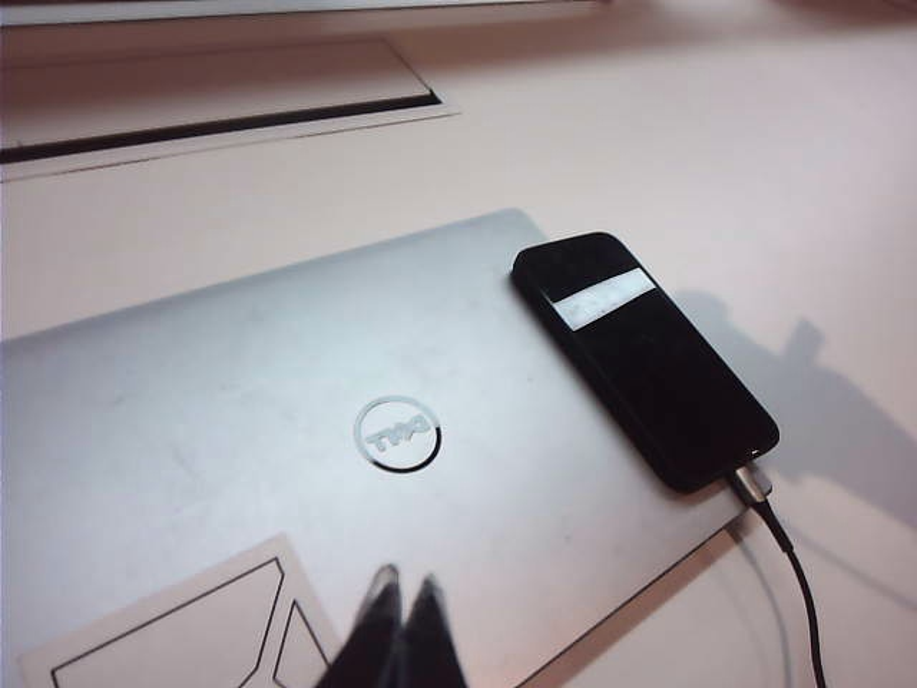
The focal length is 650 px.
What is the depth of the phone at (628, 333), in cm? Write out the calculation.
Real size ≈ 16.1 cm
Endpoints: (558, 241), (732, 470)
Size in pixels = √((732 − 558)² + (470 − 241)²) = 288 px
Distance = focal length × real size ÷ size in pixels = 650 × 16.1 ÷ 288 = 36.3 cm
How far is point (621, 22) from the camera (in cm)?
72.1
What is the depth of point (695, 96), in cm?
65.2
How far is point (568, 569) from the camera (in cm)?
27.8
